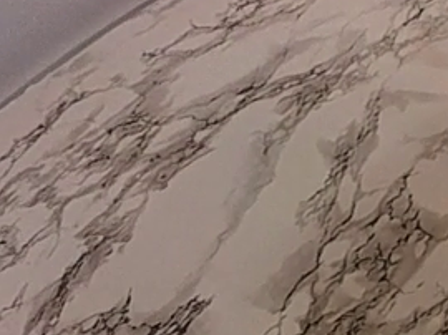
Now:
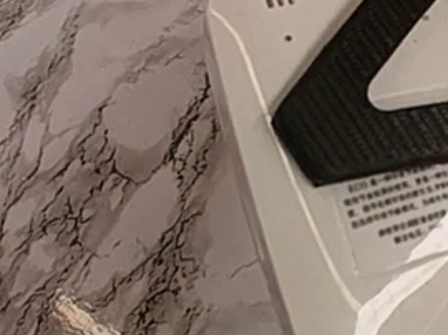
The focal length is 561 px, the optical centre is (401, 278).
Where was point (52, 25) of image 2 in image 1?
[357, 103]
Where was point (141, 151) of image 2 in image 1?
[441, 215]
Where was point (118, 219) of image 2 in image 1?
[421, 266]
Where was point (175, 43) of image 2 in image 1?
out of view
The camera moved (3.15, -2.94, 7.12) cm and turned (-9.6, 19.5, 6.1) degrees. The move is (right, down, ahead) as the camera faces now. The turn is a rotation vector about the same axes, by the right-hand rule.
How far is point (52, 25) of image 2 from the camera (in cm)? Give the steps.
In image 1: (357, 103)
Lens distortion: too large to triangulate
Estimated depth ≈ 26.6 cm
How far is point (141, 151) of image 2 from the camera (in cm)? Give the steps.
In image 1: (441, 215)
Lens distortion: too large to triangulate
Estimated depth ≈ 25.7 cm
